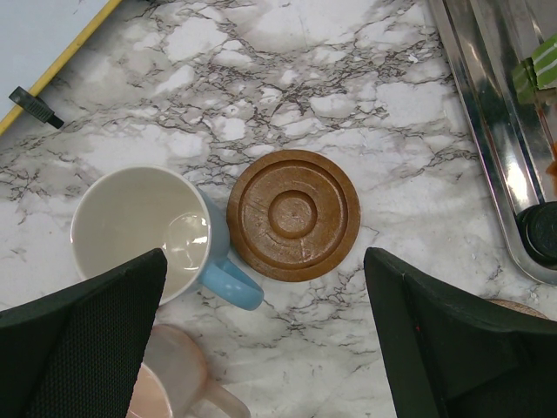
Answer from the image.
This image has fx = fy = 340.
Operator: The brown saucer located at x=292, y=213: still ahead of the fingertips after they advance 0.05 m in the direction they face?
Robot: Yep.
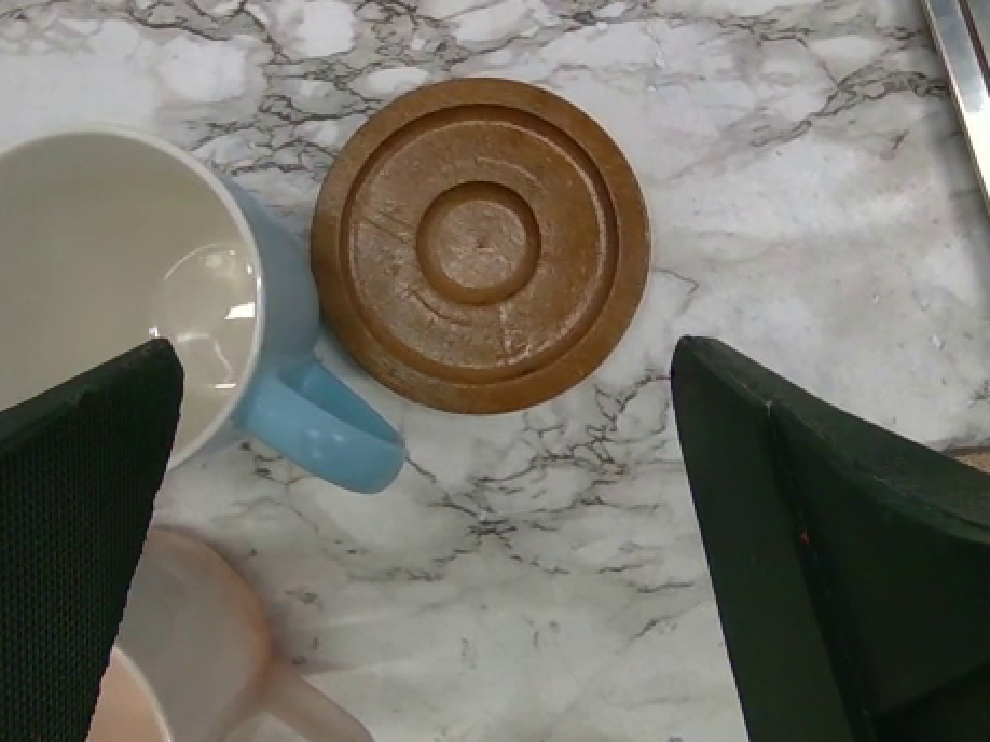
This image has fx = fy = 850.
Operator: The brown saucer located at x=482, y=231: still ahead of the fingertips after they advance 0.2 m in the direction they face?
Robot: Nope.
